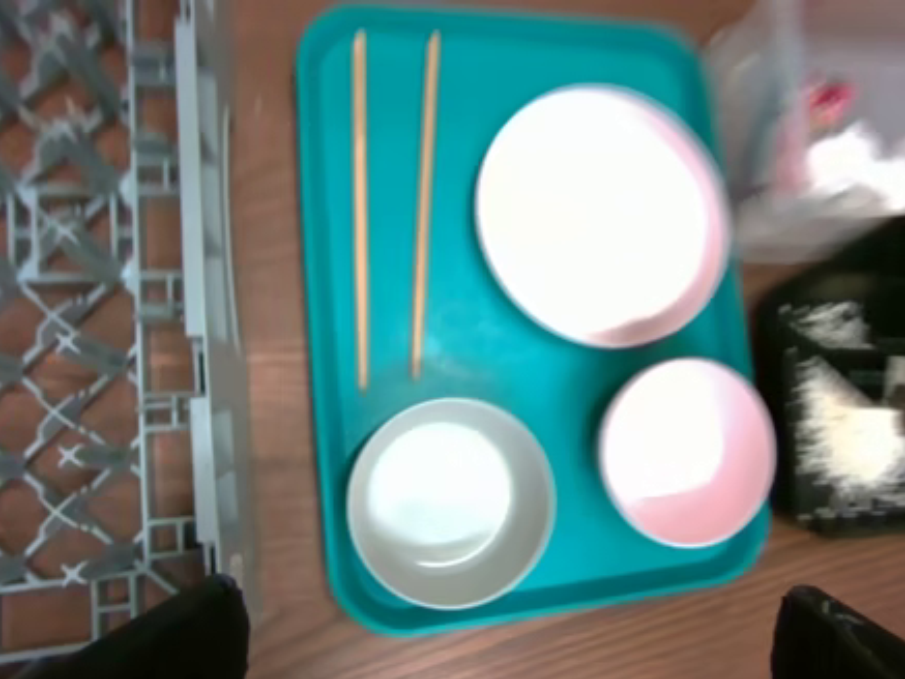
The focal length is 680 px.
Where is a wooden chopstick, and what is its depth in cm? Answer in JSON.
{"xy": [435, 38], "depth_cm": 46.8}
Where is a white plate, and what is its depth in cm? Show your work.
Pixel: (601, 208)
Edges: (507, 121), (698, 311)
Apparent size = √((698 − 507)² + (311 − 121)²) = 269 px
Real size ≈ 18.7 cm
Depth = focal length × real size ÷ apparent size = 680 × 18.7 ÷ 269 = 47.3 cm
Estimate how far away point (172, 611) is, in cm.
7.9
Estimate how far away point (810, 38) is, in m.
0.534
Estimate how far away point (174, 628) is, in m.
0.077
